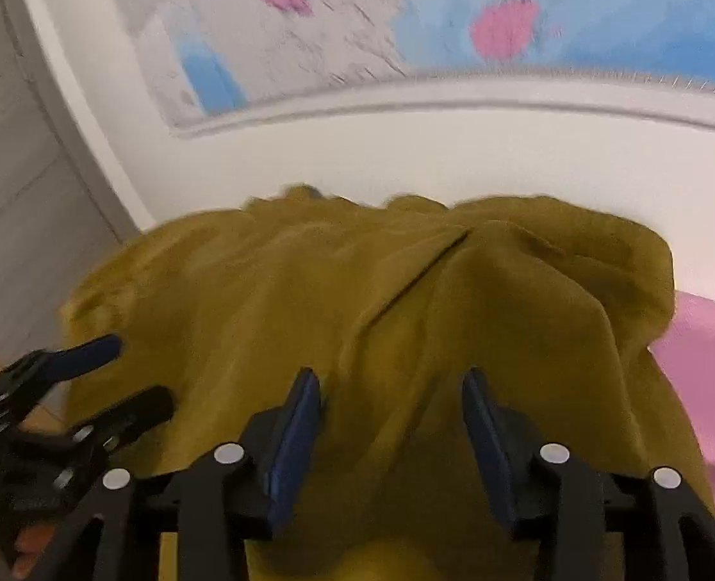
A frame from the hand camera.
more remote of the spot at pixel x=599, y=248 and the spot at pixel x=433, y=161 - The spot at pixel x=433, y=161
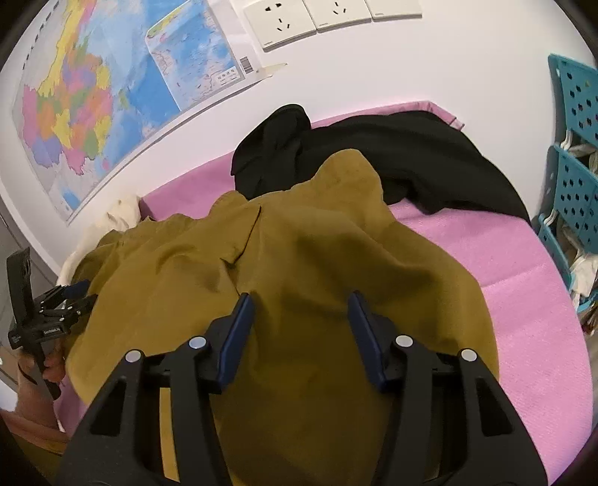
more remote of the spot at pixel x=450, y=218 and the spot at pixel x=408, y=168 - The spot at pixel x=408, y=168
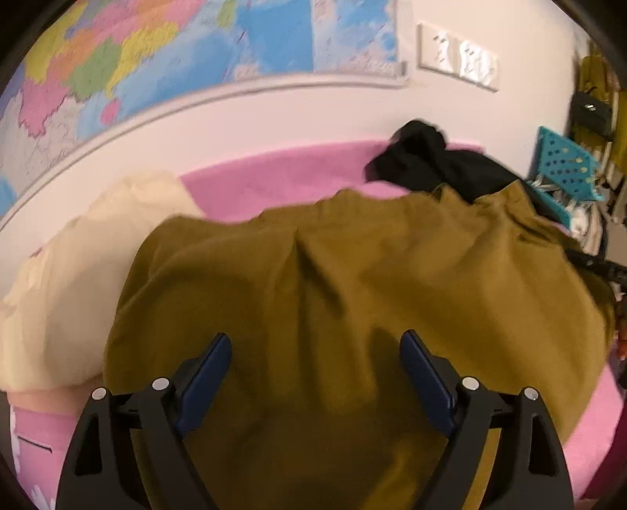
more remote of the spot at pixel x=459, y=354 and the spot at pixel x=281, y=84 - The spot at pixel x=281, y=84
